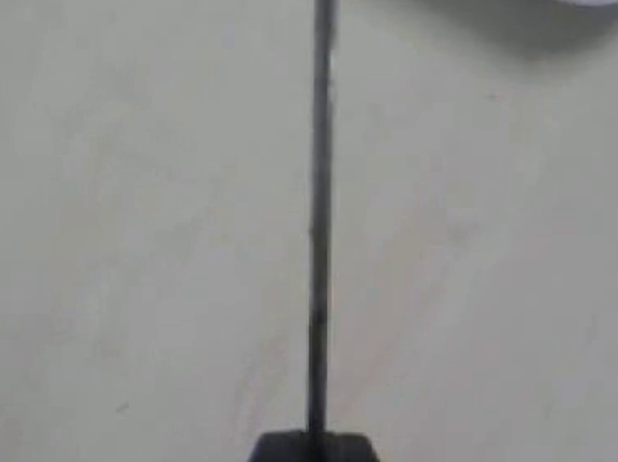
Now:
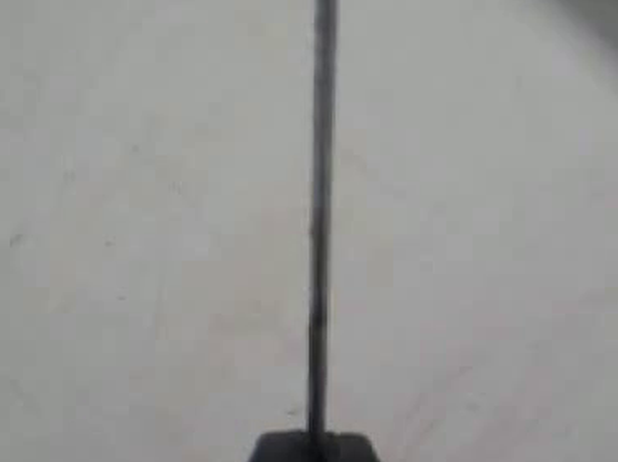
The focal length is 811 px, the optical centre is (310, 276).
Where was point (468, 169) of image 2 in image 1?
[246, 133]
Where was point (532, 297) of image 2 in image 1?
[346, 248]
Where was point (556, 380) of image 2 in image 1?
[390, 323]
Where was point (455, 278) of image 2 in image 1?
[261, 246]
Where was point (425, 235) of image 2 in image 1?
[218, 210]
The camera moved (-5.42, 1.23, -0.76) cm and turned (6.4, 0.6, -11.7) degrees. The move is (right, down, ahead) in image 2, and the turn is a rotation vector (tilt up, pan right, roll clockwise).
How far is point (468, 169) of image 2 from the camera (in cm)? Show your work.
Match in image 1: (246, 133)
Lens distortion: small
Without the rotation = (246, 133) rotated by (-6.4, -0.6, 11.7) degrees = (259, 214)
Shift in x = 259 − 468 = -209 px
Pixels from centre = 259 − 310 = -51 px
Depth = (focal length × move right − pixels from centre × move ahead) ÷ shift = (811 × (-5.42) − (-51) × (-0.76)) ÷ (-209) = (-4395.62 − 38.76) ÷ (-209) = -4434.38 ÷ (-209) = 21.2 cm
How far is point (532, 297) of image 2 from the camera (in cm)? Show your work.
Match in image 1: (346, 248)
Lens distortion: small
Without the rotation = (346, 248) rotated by (-6.4, -0.6, 11.7) degrees = (333, 345)
Shift in x = 333 − 532 = -199 px
Pixels from centre = 333 − 310 = 23 px
Depth = (focal length × move right − pixels from centre × move ahead) ÷ shift = (811 × (-5.42) − 23 × (-0.76)) ÷ (-199) = (-4395.62 − (-17.48)) ÷ (-199) = -4378.14 ÷ (-199) = 22.0 cm
